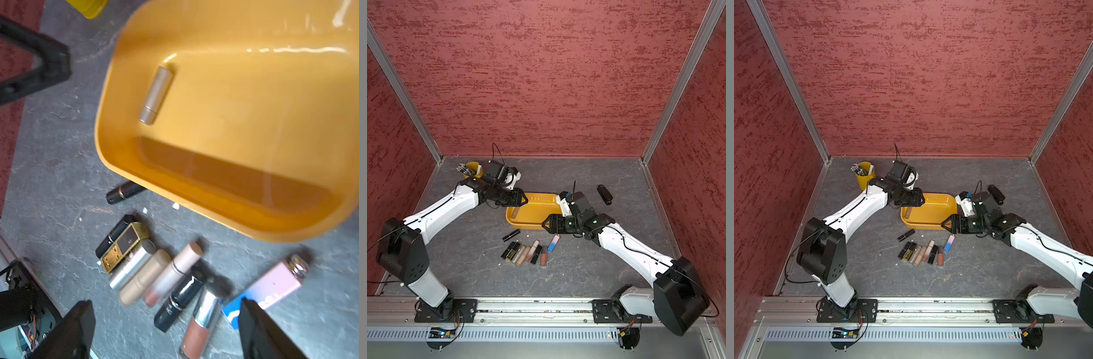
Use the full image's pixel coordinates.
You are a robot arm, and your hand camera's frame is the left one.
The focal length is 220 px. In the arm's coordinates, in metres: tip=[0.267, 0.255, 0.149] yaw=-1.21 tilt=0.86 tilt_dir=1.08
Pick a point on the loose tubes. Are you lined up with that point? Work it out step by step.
Loose tubes: at (146, 275)
Where the gripper would land if it went straight down: (255, 267)
Error right in the image ≈ -0.118 m
Error up in the image ≈ -0.021 m
Image right, in the arm's axes = (cos(yaw), sin(yaw)) = (cos(-1.21), sin(-1.21)) = (0.353, -0.936)
Image up, in the arm's axes = (-sin(yaw), cos(yaw)) = (0.936, 0.353)
Move = error right * image right + error up * image up = -0.118 * (0.353, -0.936) + (-0.021) * (0.936, 0.353) = (-0.061, 0.103) m
New position = tip + move = (0.267, 0.255) + (-0.061, 0.103) = (0.206, 0.358) m
Length of the move = sqrt((-0.061)^2 + 0.103^2) = 0.120 m
Lined up (within 0.02 m)? 0.120 >= 0.02, so no
